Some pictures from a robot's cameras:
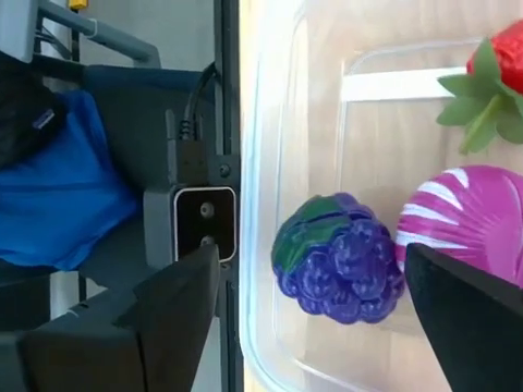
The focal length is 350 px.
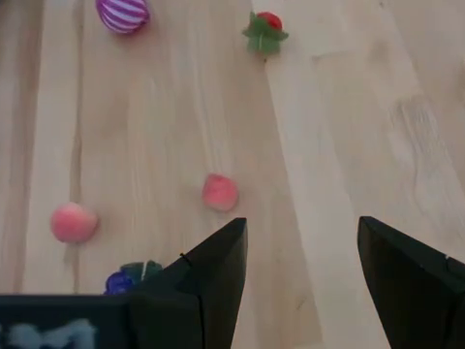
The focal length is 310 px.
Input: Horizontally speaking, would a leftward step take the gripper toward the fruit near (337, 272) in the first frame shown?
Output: No.
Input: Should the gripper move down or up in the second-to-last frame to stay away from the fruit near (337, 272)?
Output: up
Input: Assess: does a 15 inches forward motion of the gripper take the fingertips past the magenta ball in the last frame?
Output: Yes.
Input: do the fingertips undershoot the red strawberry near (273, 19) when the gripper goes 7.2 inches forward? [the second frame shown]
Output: Yes.
